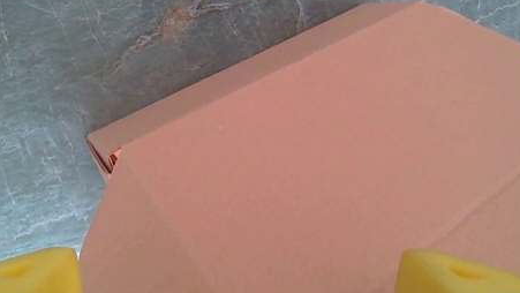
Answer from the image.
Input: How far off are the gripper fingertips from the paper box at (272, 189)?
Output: ~1.4 in
